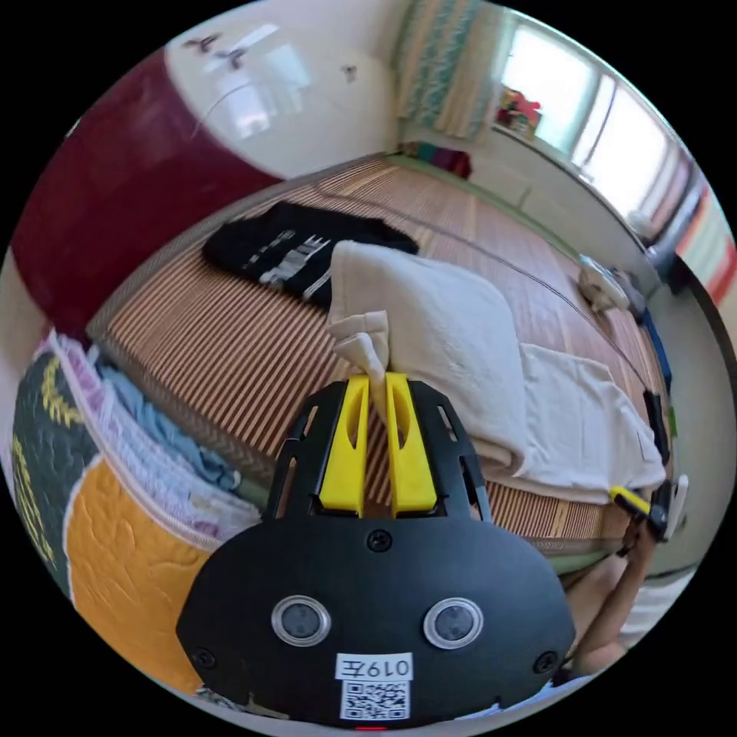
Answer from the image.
the depth at point (240,330) in centimetres? Number only. 31.1
what depth is point (497,276) at
In centimetres, please. Number only. 52.8
Estimate the camera's range to point (381,476). In centimetres, please. Number only. 25.7
Which is the far one, point (259,315) or point (482,211)? point (482,211)
